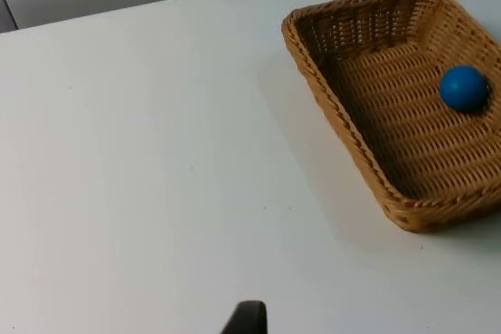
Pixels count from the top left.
- Please check if the ball at (463,88)'s width goes beyond 7 cm.
- No.
- Camera-to-basket at (332,109) range?
- ~50.3 cm.
- distance camera the ball at (463,88)
- ~56.4 cm.
